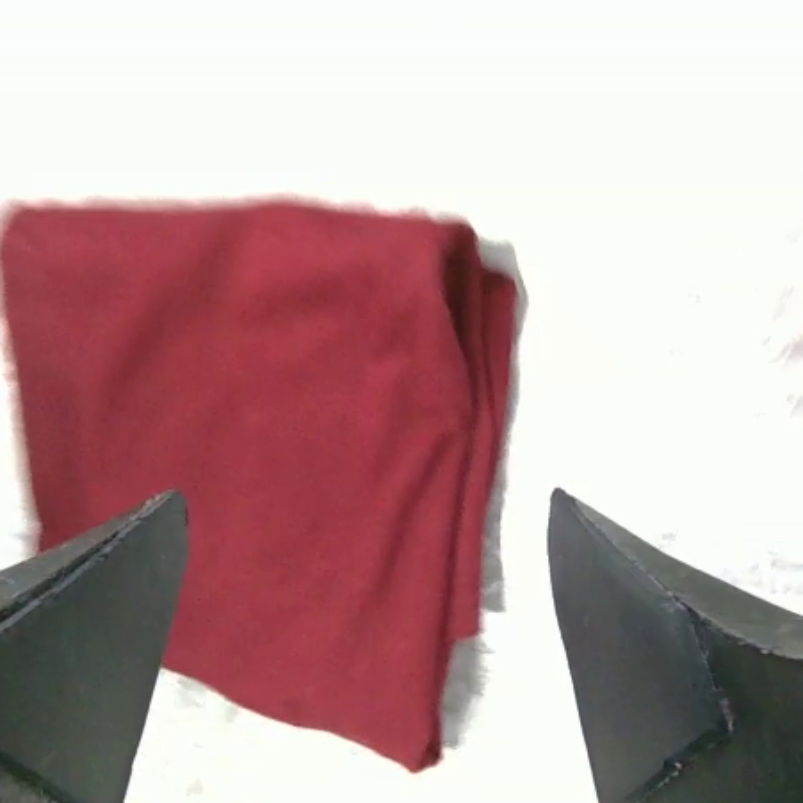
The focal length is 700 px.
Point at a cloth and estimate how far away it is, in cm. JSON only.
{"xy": [289, 364], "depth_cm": 30.4}
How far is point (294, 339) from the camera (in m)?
0.302
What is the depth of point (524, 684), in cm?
28.6
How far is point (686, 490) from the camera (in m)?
0.254
